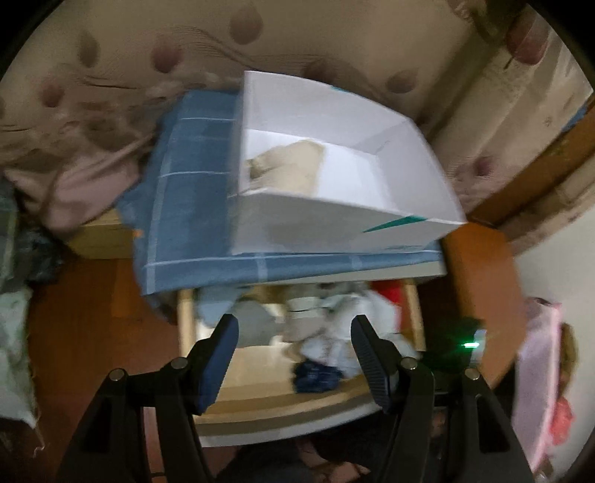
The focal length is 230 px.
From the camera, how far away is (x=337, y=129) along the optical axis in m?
0.351

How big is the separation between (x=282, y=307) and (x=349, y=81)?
0.433 m

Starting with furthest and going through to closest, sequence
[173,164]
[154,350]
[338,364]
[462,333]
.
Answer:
[154,350] → [338,364] → [173,164] → [462,333]

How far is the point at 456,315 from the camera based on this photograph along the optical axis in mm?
347

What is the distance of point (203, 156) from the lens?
284 mm

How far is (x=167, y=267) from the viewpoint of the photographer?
0.719ft

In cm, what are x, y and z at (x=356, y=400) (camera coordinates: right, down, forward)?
(9.5, 22.1, 29.0)

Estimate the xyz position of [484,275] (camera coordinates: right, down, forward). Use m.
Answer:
(0.418, 0.044, 0.372)

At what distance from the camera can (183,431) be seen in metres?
0.044

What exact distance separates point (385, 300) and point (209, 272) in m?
0.334

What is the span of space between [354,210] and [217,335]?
0.150m

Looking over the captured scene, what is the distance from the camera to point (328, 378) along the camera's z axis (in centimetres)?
32.4

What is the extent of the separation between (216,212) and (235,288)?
0.416 ft

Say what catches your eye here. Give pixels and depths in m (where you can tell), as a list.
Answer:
- pink bag (539, 371)
- drawer (259, 405): 0.278 m
- blue checked cloth (193, 207): 0.254 m
- white box (335, 216): 0.200 m

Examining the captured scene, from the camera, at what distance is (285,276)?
26.2cm

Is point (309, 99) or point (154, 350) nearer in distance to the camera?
point (309, 99)

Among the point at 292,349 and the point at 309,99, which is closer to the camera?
the point at 309,99

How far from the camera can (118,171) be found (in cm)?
40.6
